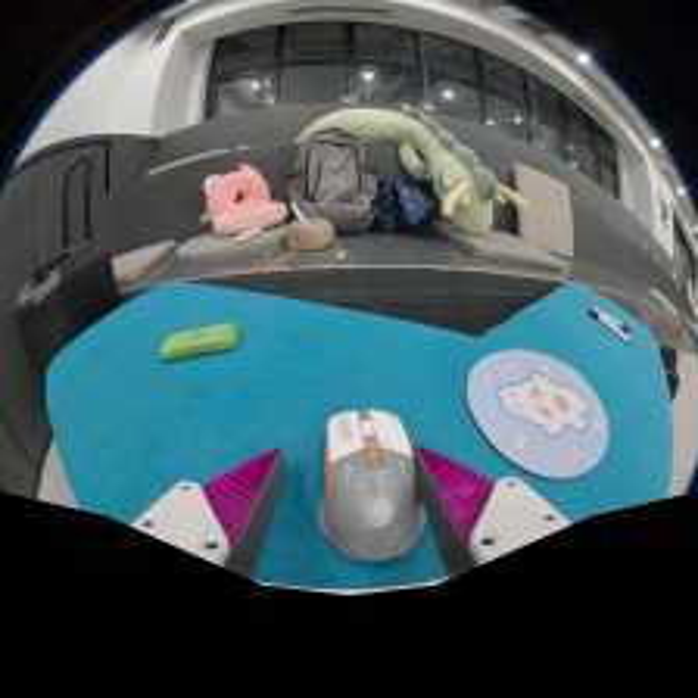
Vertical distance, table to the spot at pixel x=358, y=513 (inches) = 2.1
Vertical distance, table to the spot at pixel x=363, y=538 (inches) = 1.8
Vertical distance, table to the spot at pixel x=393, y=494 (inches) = 2.2
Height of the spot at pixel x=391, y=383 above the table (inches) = 0.0
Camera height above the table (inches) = 7.3
